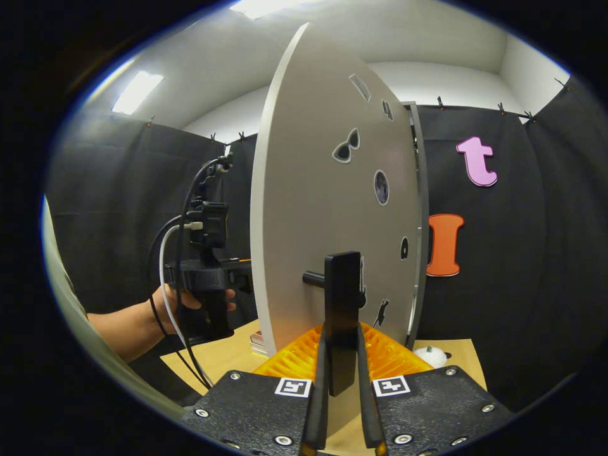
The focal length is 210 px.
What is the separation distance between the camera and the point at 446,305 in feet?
1.909

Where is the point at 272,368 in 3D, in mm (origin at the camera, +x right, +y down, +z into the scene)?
(-21, 82, 82)

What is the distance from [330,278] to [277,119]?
0.131 m

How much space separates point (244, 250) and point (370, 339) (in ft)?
2.817

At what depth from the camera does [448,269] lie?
0.587 m

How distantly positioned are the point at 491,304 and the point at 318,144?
0.900m

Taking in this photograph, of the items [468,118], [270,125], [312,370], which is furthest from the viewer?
[468,118]

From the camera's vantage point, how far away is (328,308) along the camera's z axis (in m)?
0.117

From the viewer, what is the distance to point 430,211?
63.0 cm

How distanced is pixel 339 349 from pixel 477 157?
865 millimetres

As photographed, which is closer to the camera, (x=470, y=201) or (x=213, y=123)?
(x=470, y=201)

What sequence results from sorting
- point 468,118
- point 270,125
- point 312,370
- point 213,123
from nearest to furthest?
point 312,370 → point 270,125 → point 468,118 → point 213,123

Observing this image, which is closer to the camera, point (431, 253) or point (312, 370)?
point (312, 370)

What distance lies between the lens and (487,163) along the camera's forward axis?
0.507 meters

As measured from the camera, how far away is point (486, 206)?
20.42 inches

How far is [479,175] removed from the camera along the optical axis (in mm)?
527

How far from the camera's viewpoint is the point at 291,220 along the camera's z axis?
0.457 feet

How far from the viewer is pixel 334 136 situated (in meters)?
0.167

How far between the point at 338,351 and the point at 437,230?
0.674 m

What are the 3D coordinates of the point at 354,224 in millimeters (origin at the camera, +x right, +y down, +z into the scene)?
(48, -4, 185)

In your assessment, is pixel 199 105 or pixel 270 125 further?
pixel 199 105

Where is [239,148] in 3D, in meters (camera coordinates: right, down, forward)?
(-0.358, -0.470, 0.963)

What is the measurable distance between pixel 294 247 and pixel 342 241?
51 millimetres
